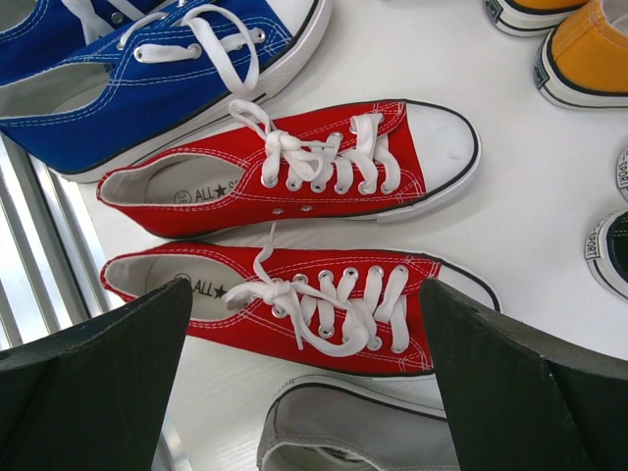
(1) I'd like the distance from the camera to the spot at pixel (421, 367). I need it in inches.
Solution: That's 9.6 inches.
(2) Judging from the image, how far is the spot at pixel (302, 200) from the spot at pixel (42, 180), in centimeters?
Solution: Just about 22.9 centimeters.
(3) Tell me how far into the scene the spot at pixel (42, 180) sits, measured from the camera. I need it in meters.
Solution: Somewhere near 0.313 meters.
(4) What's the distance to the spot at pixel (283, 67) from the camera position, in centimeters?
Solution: Somewhere near 28.5 centimeters.
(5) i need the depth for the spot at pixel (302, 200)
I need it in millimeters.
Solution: Looks like 242 millimeters.
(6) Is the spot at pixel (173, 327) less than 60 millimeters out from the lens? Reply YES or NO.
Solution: NO
